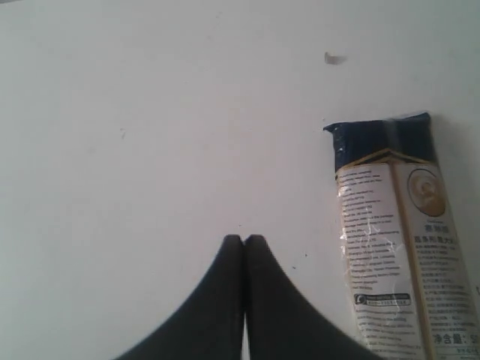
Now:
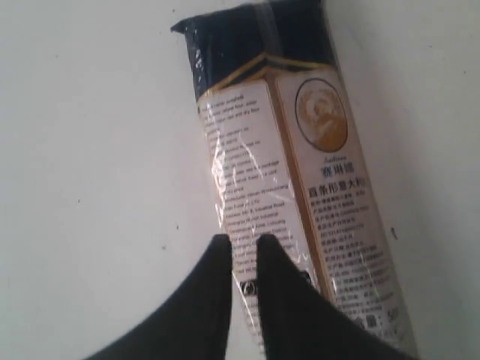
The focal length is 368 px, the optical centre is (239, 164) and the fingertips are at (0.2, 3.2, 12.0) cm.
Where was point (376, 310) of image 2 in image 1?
[461, 330]
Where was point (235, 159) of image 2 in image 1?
[360, 209]
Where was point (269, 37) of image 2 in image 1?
[392, 139]
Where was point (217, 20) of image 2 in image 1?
[358, 126]
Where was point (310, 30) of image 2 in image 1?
[421, 140]
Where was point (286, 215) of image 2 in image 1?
[395, 252]
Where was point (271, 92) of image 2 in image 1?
[391, 171]
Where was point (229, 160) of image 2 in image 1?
[356, 210]
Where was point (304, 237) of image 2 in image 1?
[408, 268]
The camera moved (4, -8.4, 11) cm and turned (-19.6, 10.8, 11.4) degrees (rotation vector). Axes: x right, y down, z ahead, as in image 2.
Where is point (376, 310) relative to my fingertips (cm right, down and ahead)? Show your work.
In image 1: (461, 330)
Lens distortion: small
Without the rotation = (461, 330) rotated by (19.6, -10.8, -11.4) degrees = (376, 154)
Parallax in y = 154 − 310 = -156 px
Pixels from centre = 154 − 164 = -10 px
Depth = (focal length × move down − pixels from centre × move ahead) / parallax = (368 × (-8.4) − (-10) × 11) / (-156) = (-3091.2 − (-110)) / (-156) = -2981.2 / (-156) = 19.1 cm
Right of the camera = (x − centre x) × depth / focal length = (376 − 239) × 19.1 / 368 = 7.1 cm
Down from the camera = (y − centre y) × depth / focal length = (310 − 164) × 19.1 / 368 = 7.6 cm
From the fingertips = (right, down, depth) − fingertips = (7.1, 7.6, 19.1) − (0.2, 3.2, 12.0) = (6.9, 4.4, 7.1) cm
Would closing now pinch that exact spot? no
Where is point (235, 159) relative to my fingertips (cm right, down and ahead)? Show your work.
In image 1: (360, 209)
Lens distortion: small
Without the rotation = (360, 209) rotated by (19.6, -10.8, -11.4) degrees = (283, 65)
Parallax in y = 65 − 159 = -94 px
Pixels from centre = 65 − 164 = -99 px
Depth = (focal length × move down − pixels from centre × move ahead) / parallax = (368 × (-8.4) − (-99) × 11) / (-94) = (-3091.2 − (-1089)) / (-94) = -2002.2 / (-94) = 21.3 cm
Right of the camera = (x − centre x) × depth / focal length = (235 − 239) × 21.3 / 368 = -0.2 cm
Down from the camera = (y − centre y) × depth / focal length = (159 − 164) × 21.3 / 368 = -0.3 cm
From the fingertips = (right, down, depth) − fingertips = (-0.2, -0.3, 21.3) − (0.2, 3.2, 12.0) = (-0.4, -3.5, 9.3) cm
Would closing now pinch that exact spot? no
